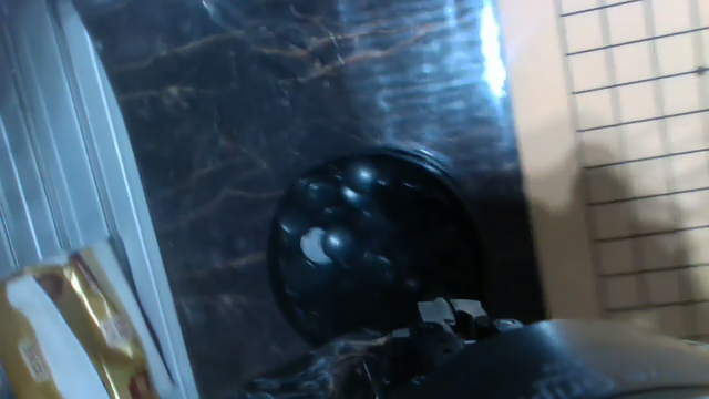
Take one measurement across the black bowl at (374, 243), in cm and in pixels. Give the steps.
Actual size ≈ 12.1 cm
Edges: (270, 278), (469, 208)
Size in pixels = √((469 - 270)² + (278 - 208)²) = 211 px
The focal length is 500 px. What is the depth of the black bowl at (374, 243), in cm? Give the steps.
Distance from the camera = focal length · actual size / size in pixels = 500 · 12.1 / 211 = 28.7 cm
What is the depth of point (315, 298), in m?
0.296
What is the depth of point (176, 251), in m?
0.362
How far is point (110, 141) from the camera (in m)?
0.358
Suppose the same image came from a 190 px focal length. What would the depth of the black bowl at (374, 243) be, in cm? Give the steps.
Distance from the camera = focal length · actual size / size in pixels = 190 · 12.1 / 211 = 10.9 cm
